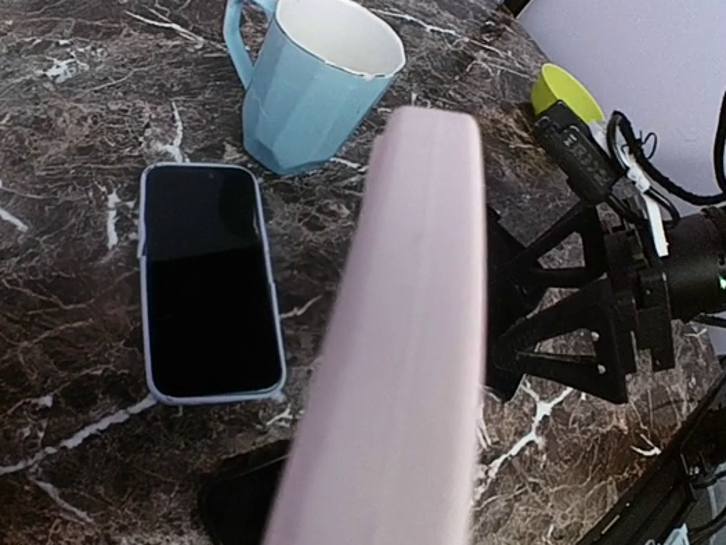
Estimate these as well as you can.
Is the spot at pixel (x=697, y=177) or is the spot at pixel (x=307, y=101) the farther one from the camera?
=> The spot at pixel (x=697, y=177) is the more distant one.
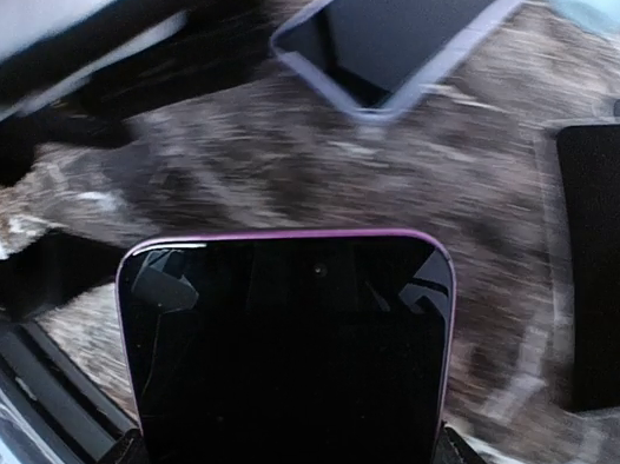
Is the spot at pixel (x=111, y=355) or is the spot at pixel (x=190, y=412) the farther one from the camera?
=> The spot at pixel (x=111, y=355) is the more distant one.
